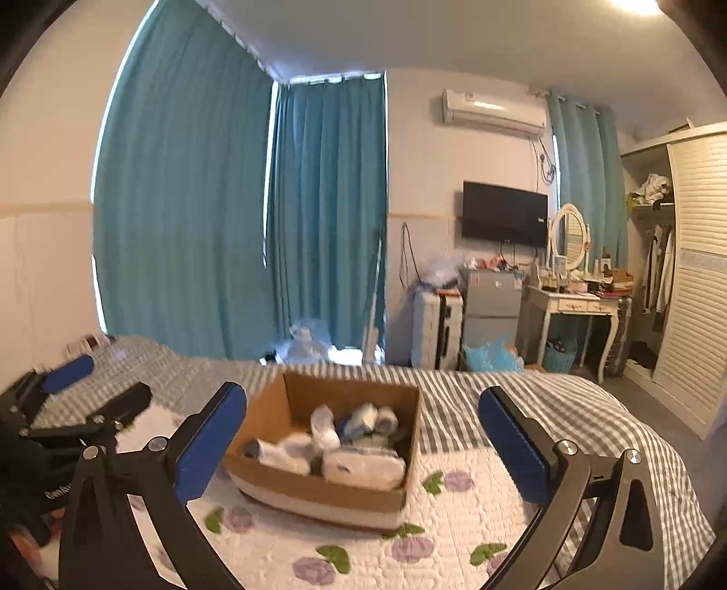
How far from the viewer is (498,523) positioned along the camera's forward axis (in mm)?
240

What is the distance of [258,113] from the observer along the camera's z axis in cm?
164.0

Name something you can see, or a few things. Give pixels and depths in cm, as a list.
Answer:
- cardboard box (327,459): 25.4 cm

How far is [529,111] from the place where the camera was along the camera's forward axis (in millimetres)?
1504

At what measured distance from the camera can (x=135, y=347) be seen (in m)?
0.66

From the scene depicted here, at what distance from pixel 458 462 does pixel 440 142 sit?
211.3 centimetres

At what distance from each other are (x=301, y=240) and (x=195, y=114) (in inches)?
50.40

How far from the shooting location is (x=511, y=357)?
1.36m

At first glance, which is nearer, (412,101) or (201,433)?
(201,433)

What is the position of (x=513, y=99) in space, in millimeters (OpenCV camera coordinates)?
(1271, -1722, 1613)

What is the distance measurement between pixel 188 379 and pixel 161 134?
1088 mm

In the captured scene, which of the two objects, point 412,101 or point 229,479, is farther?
point 412,101

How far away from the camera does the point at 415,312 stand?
189.3 cm

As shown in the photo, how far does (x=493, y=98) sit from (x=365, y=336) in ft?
6.98

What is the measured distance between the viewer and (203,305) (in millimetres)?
1331

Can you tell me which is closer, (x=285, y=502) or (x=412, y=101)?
(x=285, y=502)

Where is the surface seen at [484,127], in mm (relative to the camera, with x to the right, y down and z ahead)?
(954, -1385, 1718)

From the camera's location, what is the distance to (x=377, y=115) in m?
1.87
